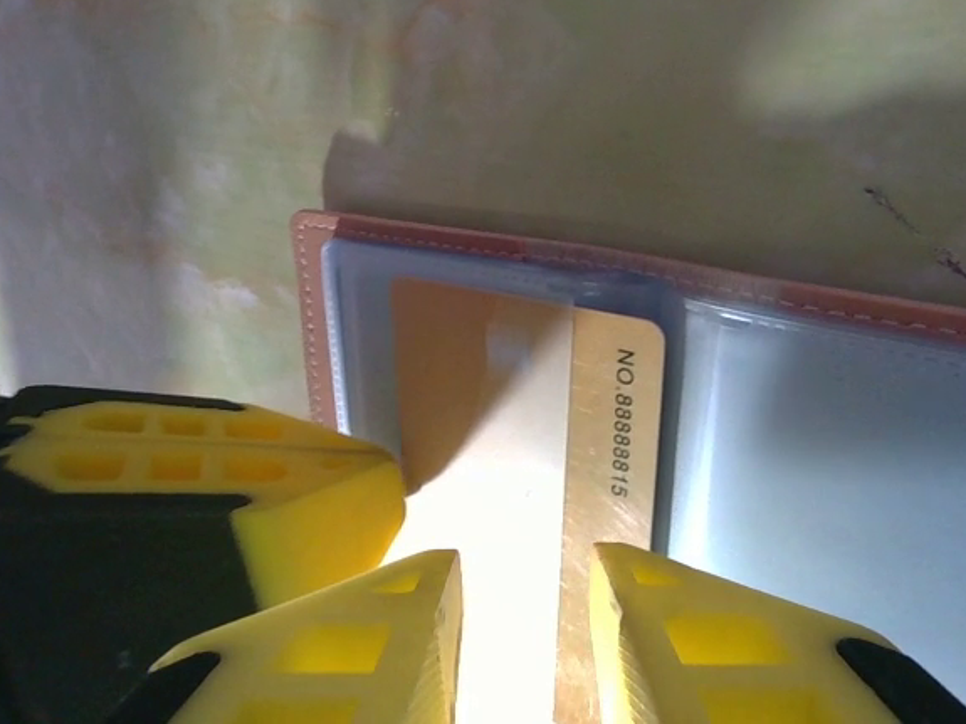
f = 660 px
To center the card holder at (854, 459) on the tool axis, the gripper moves four centimetres right and two centimetres up.
